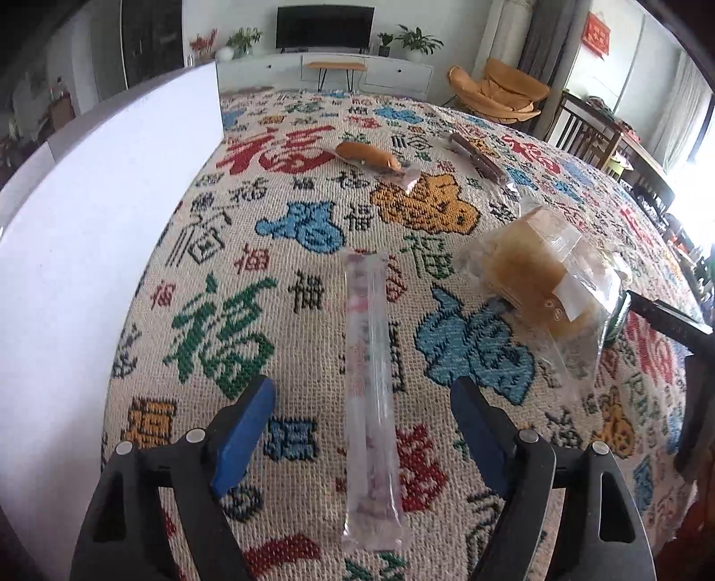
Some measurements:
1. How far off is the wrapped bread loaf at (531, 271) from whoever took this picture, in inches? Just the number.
4.6
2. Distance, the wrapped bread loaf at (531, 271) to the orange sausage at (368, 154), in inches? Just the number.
6.5
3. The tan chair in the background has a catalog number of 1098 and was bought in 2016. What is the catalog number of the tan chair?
The tan chair's catalog number is 1098.
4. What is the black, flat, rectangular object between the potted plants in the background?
A television.
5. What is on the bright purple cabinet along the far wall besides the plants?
The cabinet is white; a TV is on it.
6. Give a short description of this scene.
A gripper is over a woven fabric surface covered in colorful Chinese characters and figures, with several plastic-wrapped items lying on it. Behind it is a bright living room with a television, potted plants, a tan chair and curtains.
